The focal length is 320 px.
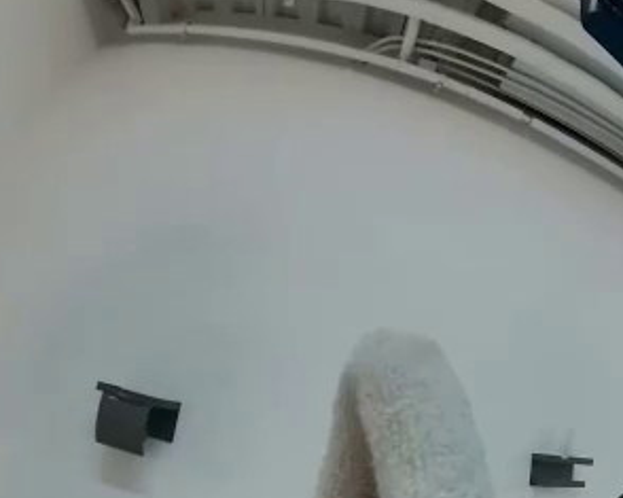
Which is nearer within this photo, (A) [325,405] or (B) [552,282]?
(A) [325,405]

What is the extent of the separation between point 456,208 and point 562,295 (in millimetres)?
526

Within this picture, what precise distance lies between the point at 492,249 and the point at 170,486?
123.8cm

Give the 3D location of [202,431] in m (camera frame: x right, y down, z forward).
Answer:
(-0.311, 0.438, 0.771)

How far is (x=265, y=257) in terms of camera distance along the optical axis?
3.351 ft

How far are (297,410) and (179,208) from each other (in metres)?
0.747

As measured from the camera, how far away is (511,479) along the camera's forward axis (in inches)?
24.23

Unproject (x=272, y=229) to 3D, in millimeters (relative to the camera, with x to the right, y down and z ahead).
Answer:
(-121, -59, 1072)

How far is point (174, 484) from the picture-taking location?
2.310 ft

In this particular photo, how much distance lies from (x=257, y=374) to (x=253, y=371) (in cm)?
1.3

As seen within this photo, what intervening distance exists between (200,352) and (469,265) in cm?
86.8

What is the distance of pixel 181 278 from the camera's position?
0.997 meters

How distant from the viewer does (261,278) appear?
0.984 m

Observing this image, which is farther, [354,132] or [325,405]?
[354,132]

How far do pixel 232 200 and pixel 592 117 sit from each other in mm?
1677

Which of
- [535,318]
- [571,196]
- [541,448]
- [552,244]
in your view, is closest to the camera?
[541,448]

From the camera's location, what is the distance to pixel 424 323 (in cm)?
89.2

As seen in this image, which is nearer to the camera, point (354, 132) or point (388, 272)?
point (388, 272)

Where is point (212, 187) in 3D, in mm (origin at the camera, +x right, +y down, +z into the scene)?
(-330, -209, 1170)

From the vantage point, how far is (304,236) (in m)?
1.057

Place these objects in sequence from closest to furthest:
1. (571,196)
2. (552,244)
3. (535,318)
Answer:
(535,318), (552,244), (571,196)

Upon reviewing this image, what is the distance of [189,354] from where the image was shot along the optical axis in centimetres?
87.8

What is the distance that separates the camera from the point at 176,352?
0.882 metres
